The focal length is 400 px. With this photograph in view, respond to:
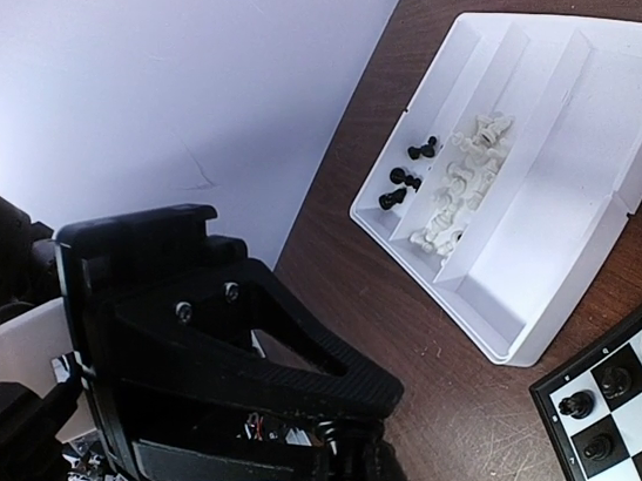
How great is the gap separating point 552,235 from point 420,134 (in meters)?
0.21

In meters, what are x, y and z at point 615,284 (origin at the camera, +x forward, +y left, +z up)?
(0.216, -0.198, -0.029)

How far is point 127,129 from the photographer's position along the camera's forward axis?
0.57 metres

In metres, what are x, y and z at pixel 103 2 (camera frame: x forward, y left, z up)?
(0.490, 0.346, 0.375)

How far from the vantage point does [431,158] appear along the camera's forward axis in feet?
1.38

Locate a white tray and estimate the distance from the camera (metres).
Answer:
(569, 303), 0.231 metres

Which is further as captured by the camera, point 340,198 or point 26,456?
point 340,198

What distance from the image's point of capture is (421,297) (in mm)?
376

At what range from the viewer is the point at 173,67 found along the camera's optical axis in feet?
1.86

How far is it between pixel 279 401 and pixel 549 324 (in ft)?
0.71

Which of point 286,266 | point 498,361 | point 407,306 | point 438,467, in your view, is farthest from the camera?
point 286,266

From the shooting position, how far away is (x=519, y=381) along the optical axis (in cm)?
25.8

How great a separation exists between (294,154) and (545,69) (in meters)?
0.45

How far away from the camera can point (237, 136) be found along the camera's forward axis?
640mm

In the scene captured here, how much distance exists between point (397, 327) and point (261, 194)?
384 mm

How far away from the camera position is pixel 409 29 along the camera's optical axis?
0.56m

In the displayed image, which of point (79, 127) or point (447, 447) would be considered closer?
point (447, 447)

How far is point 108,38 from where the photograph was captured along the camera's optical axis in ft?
1.68
